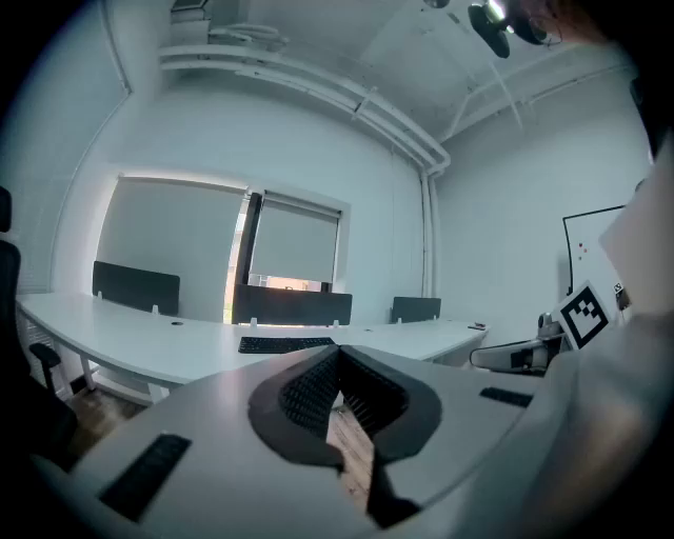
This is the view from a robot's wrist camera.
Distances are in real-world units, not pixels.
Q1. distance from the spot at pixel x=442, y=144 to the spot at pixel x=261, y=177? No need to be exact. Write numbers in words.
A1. two hundred fifty-seven centimetres

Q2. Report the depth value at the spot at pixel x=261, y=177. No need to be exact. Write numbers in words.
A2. ninety-eight centimetres

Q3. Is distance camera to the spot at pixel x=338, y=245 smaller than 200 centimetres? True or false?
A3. true

